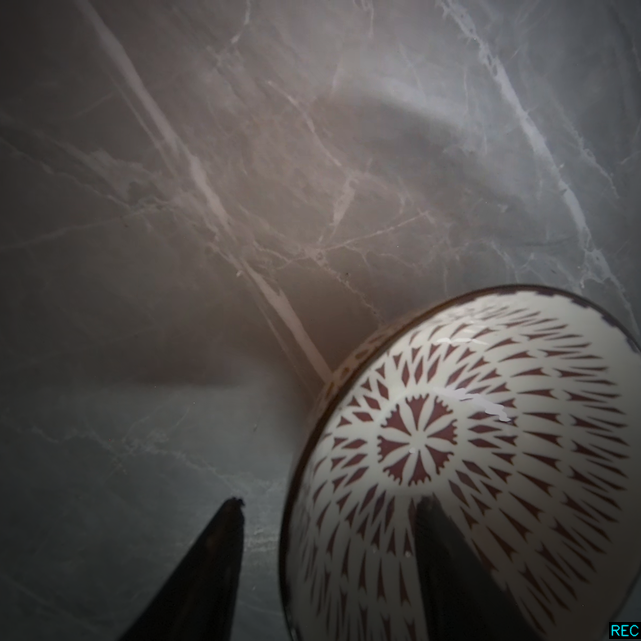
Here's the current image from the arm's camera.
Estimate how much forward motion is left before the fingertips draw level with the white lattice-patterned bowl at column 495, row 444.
4.0 centimetres
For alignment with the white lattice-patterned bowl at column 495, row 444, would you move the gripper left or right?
Right
